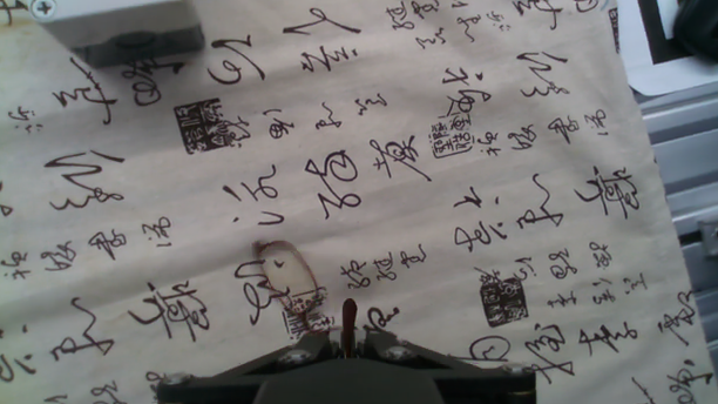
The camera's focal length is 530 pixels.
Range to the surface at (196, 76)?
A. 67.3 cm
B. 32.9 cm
B
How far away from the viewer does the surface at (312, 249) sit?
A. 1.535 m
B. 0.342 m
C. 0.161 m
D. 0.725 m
B
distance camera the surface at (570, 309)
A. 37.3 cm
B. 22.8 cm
A
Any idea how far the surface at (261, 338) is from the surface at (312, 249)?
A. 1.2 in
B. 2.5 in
B
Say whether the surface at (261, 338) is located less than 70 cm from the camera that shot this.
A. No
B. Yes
B
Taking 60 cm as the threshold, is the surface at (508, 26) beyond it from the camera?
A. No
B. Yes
A
